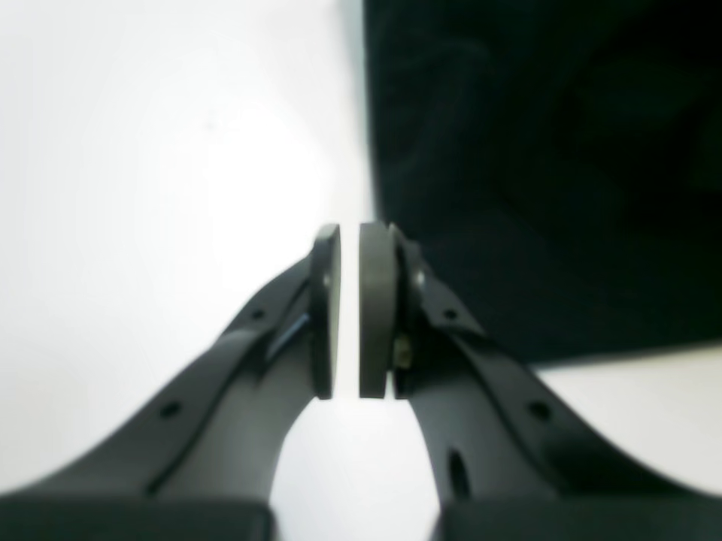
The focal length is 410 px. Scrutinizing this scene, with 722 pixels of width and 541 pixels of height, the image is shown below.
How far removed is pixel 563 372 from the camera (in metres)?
0.190

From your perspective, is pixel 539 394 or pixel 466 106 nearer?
pixel 539 394

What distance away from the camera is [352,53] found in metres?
0.221

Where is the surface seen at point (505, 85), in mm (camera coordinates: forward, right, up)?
(210, 74, 95)

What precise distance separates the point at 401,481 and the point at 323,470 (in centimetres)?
3.7

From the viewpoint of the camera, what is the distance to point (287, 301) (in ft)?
0.288

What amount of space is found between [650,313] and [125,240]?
0.265 metres

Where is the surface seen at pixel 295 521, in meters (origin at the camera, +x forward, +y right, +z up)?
(0.192, -0.031, -0.119)

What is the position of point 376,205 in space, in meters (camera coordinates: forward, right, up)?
(0.208, 0.008, 0.033)

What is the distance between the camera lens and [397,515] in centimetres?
18.7

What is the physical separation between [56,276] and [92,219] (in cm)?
3.8

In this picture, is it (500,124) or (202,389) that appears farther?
(500,124)

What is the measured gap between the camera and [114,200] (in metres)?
0.224

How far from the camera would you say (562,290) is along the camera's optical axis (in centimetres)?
19.8

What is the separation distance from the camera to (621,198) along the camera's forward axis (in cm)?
20.0

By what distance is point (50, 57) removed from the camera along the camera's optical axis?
24.5 cm

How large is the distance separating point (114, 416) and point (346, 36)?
23.5 cm

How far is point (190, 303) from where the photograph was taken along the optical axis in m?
0.211

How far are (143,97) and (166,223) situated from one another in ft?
0.249

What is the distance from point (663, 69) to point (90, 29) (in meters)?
0.318

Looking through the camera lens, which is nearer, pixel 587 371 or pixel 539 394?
pixel 539 394
